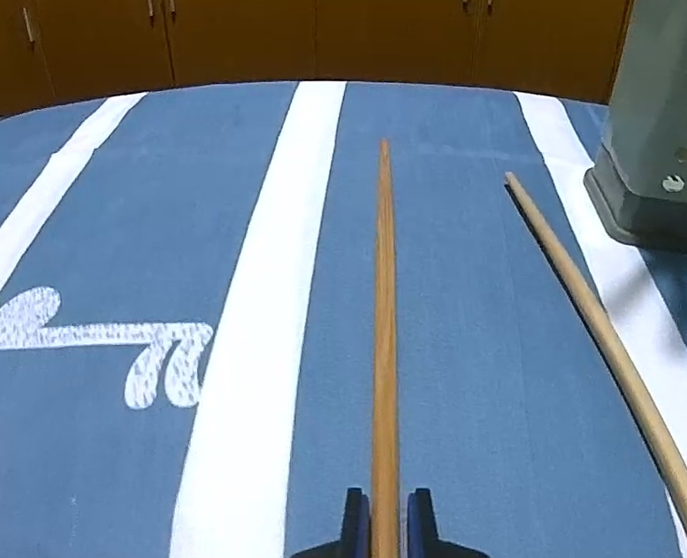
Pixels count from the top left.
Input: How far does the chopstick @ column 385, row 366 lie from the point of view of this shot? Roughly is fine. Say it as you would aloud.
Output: sixteen centimetres
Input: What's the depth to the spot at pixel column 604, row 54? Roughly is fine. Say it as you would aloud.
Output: one hundred twenty-one centimetres
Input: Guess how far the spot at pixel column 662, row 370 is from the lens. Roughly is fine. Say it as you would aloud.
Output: fifteen centimetres
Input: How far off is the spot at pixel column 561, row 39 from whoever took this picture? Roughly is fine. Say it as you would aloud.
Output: one hundred twenty centimetres
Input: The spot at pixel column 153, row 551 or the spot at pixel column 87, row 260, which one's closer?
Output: the spot at pixel column 153, row 551
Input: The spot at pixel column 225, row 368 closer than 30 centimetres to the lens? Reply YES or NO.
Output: YES
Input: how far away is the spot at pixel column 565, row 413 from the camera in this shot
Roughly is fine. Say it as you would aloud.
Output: fourteen centimetres
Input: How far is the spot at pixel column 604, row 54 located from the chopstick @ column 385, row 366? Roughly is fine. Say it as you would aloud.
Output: one hundred thirty-nine centimetres
